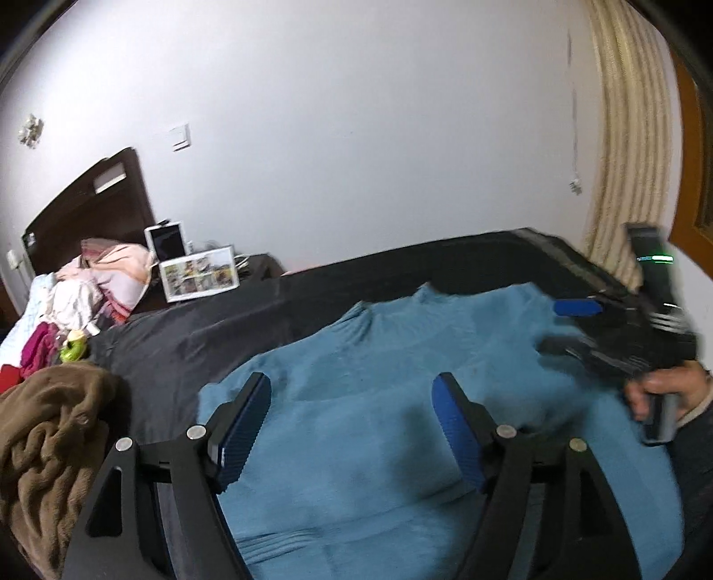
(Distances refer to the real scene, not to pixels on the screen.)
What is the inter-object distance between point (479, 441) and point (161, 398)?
0.37m

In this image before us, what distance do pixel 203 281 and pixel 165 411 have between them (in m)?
0.62

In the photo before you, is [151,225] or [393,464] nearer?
[393,464]

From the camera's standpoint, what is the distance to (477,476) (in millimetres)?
62

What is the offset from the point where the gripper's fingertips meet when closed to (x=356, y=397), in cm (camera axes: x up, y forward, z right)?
(-5.8, 13.1, 0.6)

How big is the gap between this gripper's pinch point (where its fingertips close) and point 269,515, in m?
0.15

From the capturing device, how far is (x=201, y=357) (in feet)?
1.11

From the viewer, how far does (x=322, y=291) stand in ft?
1.42

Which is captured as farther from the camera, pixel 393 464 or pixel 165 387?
pixel 165 387

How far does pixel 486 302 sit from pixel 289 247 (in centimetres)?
84.0

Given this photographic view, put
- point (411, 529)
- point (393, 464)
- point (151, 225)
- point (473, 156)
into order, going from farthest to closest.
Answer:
1. point (151, 225)
2. point (473, 156)
3. point (393, 464)
4. point (411, 529)

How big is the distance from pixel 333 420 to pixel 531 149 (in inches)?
44.22

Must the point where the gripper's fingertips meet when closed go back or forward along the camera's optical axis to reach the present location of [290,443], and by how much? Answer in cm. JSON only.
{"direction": "forward", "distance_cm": 8.7}

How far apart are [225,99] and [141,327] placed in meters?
0.82

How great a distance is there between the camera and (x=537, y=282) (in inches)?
15.64

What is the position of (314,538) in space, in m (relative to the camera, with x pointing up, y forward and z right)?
(-0.182, 0.153, -0.028)

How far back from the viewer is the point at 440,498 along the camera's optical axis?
0.559 feet

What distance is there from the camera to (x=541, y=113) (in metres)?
0.66

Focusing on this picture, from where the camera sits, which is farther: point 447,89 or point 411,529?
point 447,89

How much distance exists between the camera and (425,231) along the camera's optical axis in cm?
99.1

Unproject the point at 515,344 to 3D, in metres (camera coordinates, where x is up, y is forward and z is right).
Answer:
(-0.049, 0.286, 0.200)

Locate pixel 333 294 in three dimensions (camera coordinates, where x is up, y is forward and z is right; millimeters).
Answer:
(15, 425, -27)

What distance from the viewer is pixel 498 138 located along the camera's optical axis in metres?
0.75

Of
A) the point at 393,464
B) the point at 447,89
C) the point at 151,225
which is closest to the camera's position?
the point at 393,464

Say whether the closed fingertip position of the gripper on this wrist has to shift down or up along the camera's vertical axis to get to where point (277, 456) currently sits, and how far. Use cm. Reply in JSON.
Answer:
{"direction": "down", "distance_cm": 9.7}

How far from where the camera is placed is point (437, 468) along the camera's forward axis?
19.0 cm

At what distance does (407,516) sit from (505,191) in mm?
1083
